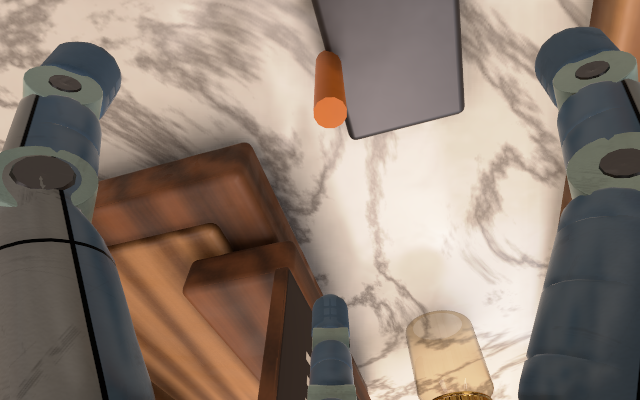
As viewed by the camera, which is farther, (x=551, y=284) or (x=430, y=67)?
(x=430, y=67)

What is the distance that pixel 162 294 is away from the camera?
1.162 ft

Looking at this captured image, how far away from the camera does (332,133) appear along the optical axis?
1.032 feet

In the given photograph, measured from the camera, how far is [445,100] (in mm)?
264

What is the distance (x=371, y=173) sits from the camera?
341 mm

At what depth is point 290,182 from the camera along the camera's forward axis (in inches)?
13.71

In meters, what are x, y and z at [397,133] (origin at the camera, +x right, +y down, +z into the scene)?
(0.068, -0.058, 0.314)

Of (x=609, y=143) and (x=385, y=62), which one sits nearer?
(x=609, y=143)

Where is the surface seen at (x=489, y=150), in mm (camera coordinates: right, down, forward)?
(153, -45, 324)

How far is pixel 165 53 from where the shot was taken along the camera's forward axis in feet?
0.90

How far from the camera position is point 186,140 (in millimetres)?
320

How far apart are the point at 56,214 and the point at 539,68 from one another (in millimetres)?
124

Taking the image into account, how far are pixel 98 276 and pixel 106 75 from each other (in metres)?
0.07

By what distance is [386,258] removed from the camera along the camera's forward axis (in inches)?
16.35

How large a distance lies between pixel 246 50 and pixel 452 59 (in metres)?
0.15

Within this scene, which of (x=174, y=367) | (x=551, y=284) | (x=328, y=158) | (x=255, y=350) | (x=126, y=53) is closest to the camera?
(x=551, y=284)

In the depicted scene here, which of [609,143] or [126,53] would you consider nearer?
[609,143]

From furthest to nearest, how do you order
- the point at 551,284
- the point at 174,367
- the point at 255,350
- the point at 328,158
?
the point at 174,367 → the point at 255,350 → the point at 328,158 → the point at 551,284

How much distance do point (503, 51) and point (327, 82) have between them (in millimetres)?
158

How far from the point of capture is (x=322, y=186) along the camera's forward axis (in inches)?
13.82

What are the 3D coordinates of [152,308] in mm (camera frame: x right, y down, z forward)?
(-171, 111, 369)

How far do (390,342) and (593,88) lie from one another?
508mm

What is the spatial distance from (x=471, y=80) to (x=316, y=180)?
0.515ft
